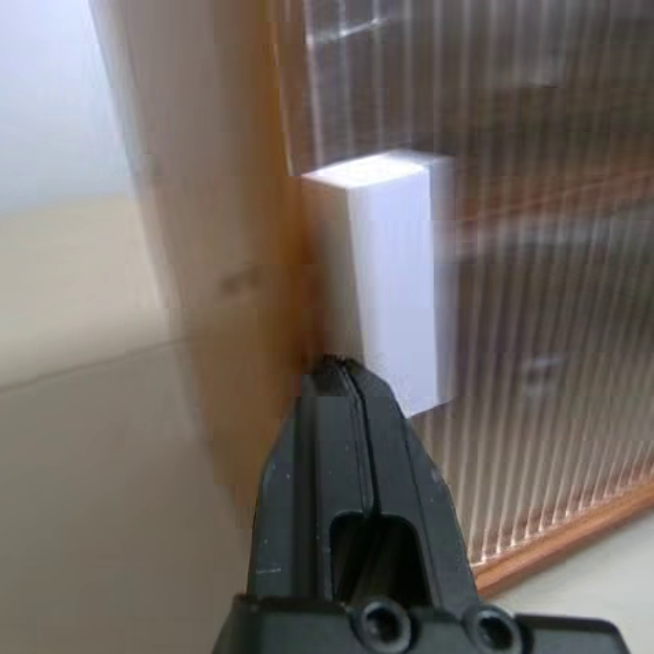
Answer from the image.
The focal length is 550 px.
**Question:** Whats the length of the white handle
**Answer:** I make the white handle about 5.3 centimeters.

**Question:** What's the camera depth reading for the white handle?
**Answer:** I'd say 9.7 centimeters.

